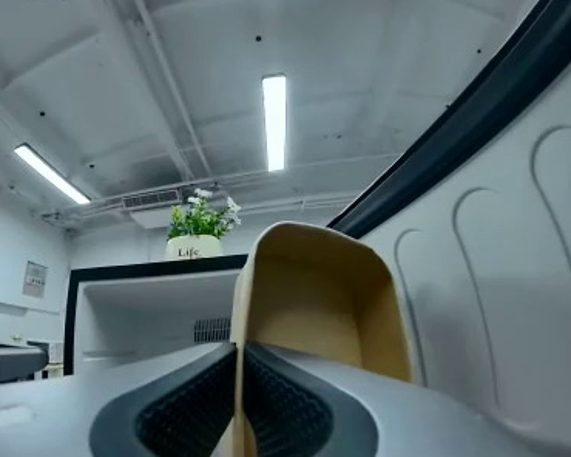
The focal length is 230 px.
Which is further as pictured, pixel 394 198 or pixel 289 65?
pixel 289 65

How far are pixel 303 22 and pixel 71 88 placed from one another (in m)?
2.083

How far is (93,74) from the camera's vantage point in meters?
1.330

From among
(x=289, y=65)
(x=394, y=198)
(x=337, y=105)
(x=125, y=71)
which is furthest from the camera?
(x=337, y=105)

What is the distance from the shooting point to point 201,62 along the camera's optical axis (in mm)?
1668

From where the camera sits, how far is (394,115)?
2.767 meters

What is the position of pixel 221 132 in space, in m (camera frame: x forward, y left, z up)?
(2.395, 0.681, 1.074)

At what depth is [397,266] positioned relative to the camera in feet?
0.721

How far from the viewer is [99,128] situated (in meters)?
1.780

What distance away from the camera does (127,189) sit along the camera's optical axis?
2.608 metres

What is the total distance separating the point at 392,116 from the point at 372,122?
0.916 feet

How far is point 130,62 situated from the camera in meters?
1.344

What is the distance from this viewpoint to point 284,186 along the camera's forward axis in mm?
3010

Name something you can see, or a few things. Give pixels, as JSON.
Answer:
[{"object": "container", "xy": [324, 303]}]

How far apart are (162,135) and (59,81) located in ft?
3.609

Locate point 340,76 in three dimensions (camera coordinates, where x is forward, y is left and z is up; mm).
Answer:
(2152, -600, 1530)

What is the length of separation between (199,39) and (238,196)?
1807 millimetres

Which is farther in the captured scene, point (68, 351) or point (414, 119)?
point (414, 119)
